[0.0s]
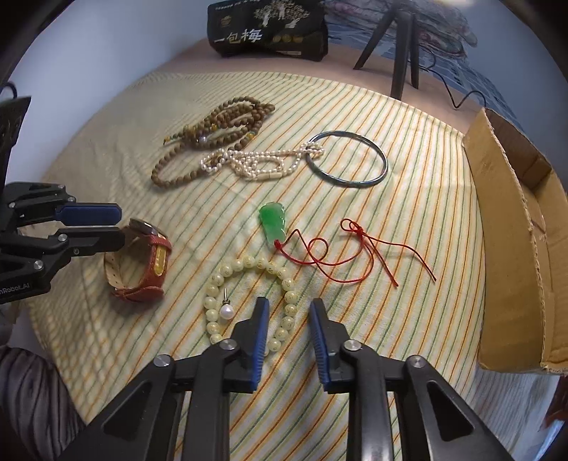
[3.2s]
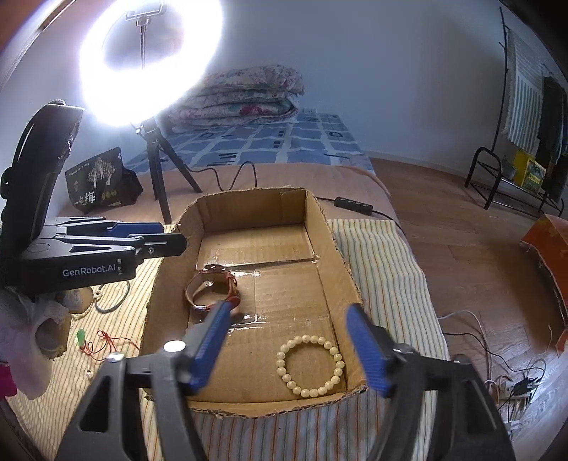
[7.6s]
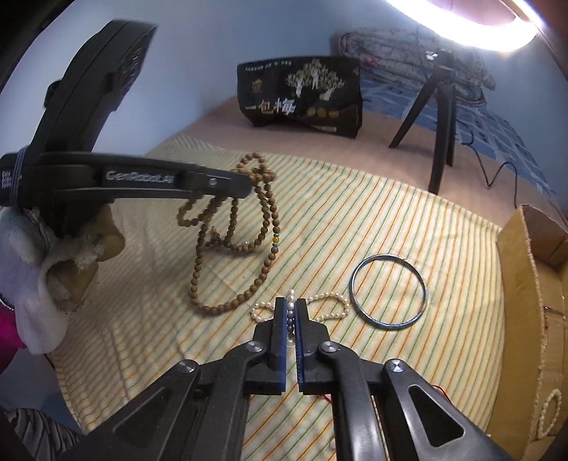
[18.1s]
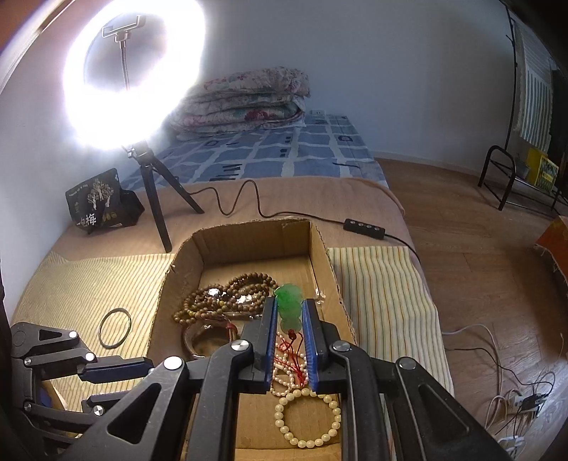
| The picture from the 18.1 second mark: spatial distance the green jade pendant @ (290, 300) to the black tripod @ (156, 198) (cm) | 32.6 |
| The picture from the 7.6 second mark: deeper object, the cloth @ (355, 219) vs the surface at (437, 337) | cloth @ (355, 219) |
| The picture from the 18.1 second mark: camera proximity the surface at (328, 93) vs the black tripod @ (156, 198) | black tripod @ (156, 198) |
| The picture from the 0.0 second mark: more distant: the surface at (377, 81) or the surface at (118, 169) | surface at (377, 81) |
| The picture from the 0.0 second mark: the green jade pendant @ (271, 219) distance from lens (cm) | 14.4 |
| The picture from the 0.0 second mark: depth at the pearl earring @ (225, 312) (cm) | 12.3 |
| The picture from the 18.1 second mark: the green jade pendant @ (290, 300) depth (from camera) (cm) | 12.7 |
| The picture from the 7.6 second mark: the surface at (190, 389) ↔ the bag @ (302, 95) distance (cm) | 40.0 |
